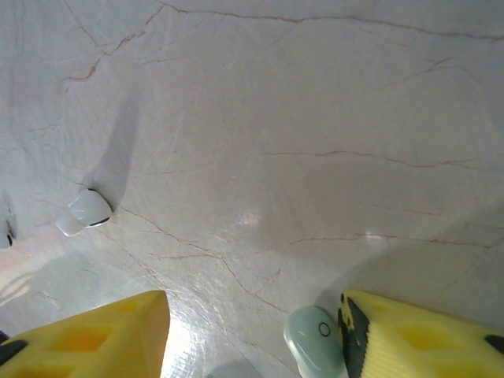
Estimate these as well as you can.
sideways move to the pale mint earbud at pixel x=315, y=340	right by 0.018 meters
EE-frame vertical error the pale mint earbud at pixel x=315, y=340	down by 0.006 meters
